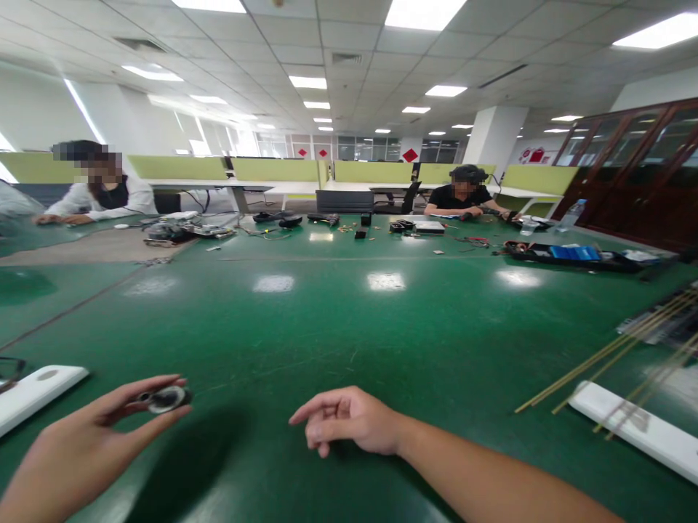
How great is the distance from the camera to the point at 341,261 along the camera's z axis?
84.4 cm

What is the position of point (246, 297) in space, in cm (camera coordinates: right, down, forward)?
(-27.5, 13.1, 63.2)

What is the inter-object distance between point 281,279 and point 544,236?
140.7 centimetres

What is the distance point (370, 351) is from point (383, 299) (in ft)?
0.670

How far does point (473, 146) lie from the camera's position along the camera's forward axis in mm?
5254

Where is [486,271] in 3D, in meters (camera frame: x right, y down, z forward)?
(0.490, 0.048, 0.768)

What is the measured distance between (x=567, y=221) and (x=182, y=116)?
30.749 feet

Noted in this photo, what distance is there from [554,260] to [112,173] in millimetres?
2342

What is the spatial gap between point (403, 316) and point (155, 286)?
2.392 feet

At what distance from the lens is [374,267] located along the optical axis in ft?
2.642

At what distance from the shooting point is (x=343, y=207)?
1.809m

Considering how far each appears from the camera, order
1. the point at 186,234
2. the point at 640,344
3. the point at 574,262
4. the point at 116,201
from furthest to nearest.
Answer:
the point at 116,201
the point at 186,234
the point at 574,262
the point at 640,344

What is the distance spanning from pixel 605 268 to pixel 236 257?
1.394m

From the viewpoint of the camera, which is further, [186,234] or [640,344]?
[186,234]

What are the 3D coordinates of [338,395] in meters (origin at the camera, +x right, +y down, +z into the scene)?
(-0.013, 0.234, 0.296)

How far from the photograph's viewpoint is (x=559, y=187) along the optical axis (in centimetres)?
280.1

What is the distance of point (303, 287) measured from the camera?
67.4 centimetres

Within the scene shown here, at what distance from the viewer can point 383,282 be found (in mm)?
705

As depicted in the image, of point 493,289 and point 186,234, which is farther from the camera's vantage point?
point 186,234

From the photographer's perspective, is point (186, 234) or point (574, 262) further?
point (186, 234)

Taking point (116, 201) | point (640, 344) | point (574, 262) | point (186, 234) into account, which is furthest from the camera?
point (116, 201)

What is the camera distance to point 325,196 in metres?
1.740

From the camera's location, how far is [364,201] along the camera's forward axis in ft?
6.035
